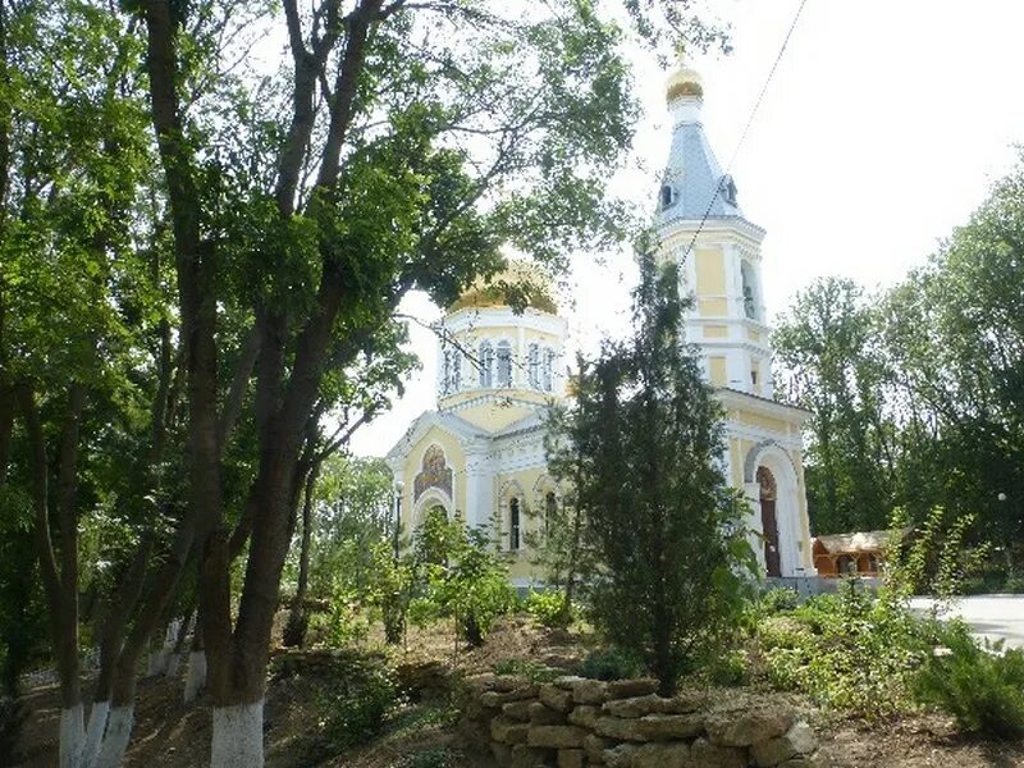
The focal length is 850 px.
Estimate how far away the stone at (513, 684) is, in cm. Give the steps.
Endpoints: (490, 683), (532, 685)
True size ≈ 40.0 cm
Apparent size = √((532 - 490)² + (685 - 683)²) = 42 px
Distance = focal length × true size / apparent size = 850 × 40.0 / 42 = 809.5 cm
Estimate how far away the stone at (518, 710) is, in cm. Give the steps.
Endpoints: (501, 711), (530, 711)
True size ≈ 25.9 cm
Apparent size = 530 - 501 = 29 px
Distance = focal length × true size / apparent size = 850 × 25.9 / 29 = 759.1 cm
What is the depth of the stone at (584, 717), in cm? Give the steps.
Endpoints: (568, 715), (599, 715)
True size ≈ 25.4 cm
Apparent size = 599 - 568 = 31 px
Distance = focal length × true size / apparent size = 850 × 25.4 / 31 = 696.5 cm
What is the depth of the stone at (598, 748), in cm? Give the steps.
Endpoints: (594, 734), (594, 767)
True size ≈ 26.2 cm
Apparent size = 767 - 734 = 33 px
Distance = focal length × true size / apparent size = 850 × 26.2 / 33 = 674.8 cm
